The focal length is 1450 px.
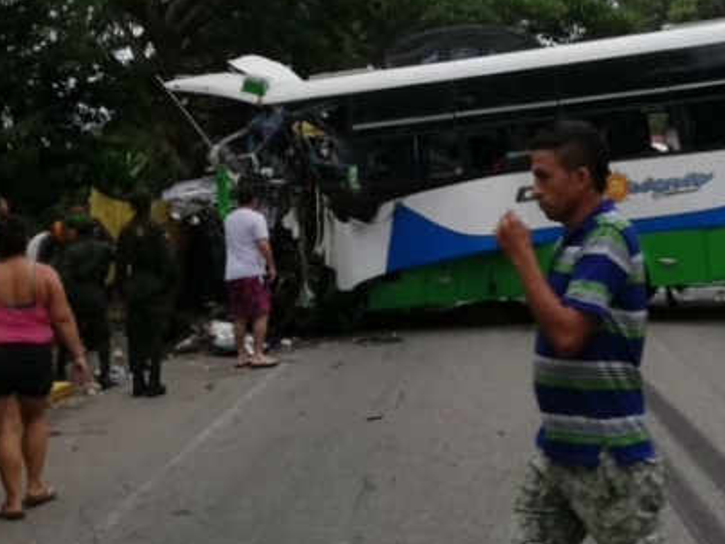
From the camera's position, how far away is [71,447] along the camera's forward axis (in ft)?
34.9

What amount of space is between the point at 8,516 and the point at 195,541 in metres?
1.41

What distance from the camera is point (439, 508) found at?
7.62 m

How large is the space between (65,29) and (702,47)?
988cm

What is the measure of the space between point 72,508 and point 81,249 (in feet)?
17.6

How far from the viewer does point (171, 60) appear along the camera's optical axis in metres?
27.9

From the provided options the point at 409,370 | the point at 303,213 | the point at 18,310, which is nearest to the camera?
the point at 18,310

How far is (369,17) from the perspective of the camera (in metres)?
28.3

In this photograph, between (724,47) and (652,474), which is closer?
(652,474)

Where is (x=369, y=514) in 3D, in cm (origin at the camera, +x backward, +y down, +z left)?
(-762, 126, -4)

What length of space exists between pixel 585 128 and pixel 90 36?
18.8 m

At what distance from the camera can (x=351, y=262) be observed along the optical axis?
17329 mm

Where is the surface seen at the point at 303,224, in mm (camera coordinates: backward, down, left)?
(-17235, -567, 700)

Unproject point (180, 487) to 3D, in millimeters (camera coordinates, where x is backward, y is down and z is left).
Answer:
(-8788, 1286, 1084)

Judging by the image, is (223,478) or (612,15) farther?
(612,15)

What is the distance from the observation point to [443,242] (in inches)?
664

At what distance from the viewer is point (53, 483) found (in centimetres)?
925

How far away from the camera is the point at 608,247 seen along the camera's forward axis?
4.10 metres

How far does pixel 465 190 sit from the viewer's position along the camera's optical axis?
16.8 m

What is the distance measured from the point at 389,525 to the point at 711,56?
1025cm

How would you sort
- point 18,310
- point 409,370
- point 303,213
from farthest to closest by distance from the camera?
point 303,213
point 409,370
point 18,310

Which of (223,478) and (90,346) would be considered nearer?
(223,478)

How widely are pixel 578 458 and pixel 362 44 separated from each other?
25498 mm
